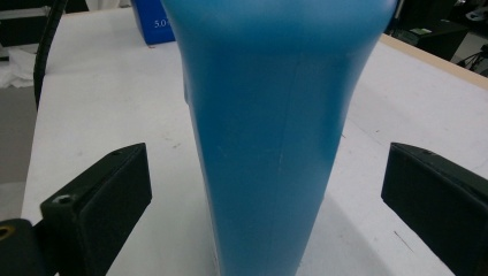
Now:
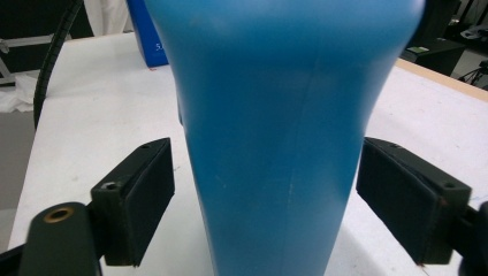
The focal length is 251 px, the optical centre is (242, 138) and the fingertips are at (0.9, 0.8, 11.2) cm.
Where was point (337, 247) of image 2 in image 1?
[327, 219]
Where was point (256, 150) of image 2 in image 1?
[253, 127]
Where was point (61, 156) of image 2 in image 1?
[65, 132]
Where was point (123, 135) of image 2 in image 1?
[124, 112]
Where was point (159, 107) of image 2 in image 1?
[158, 85]
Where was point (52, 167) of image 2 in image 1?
[57, 142]
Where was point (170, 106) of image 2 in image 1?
[169, 84]
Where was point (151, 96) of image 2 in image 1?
[150, 74]
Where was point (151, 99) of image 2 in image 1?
[150, 77]
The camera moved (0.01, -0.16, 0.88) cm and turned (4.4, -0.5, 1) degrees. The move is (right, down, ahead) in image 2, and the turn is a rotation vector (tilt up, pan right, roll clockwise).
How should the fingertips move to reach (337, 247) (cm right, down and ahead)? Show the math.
Match in image 1: (327, 219)
Lens distortion: small
Corrected for the turn = (327, 219) rotated by (-4.4, 0.5, -1) degrees = (334, 240)
Shift in y = 240 - 247 = -7 px, too small to triangulate
Depth by eye ~ 17.0 cm
Right of the camera = (x - centre x) * depth / focal length = (337 - 242) * 17.0 / 251 = 6.4 cm
Down from the camera = (y - centre y) * depth / focal length = (247 - 138) * 17.0 / 251 = 7.4 cm
From the fingertips = (right, down, depth) - fingertips = (6.4, 7.4, 17.0) - (0.9, 0.8, 11.2) = (5.5, 6.6, 5.8) cm
Between the fingers? no
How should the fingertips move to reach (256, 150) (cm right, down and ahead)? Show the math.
Match in image 1: (253, 127)
Lens distortion: small
Corrected for the turn = (253, 127) rotated by (-4.4, 0.5, -1) degrees = (255, 146)
Shift in y = 146 - 150 = -4 px, too small to triangulate
Depth by eye ~ 5.6 cm
Right of the camera = (x - centre x) * depth / focal length = (256 - 242) * 5.6 / 251 = 0.3 cm
Down from the camera = (y - centre y) * depth / focal length = (150 - 138) * 5.6 / 251 = 0.3 cm
From the fingertips = (right, down, depth) - fingertips = (0.3, 0.3, 5.6) - (0.9, 0.8, 11.2) = (-0.6, -0.5, -5.6) cm
Between the fingers? no
